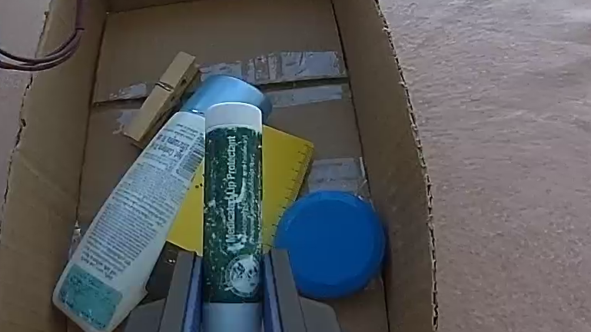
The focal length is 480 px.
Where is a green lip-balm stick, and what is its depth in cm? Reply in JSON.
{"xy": [233, 208], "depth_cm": 11.5}
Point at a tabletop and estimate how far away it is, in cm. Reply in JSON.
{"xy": [575, 71], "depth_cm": 24.4}
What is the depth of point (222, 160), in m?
0.12
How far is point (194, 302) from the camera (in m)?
0.10
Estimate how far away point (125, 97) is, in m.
0.28
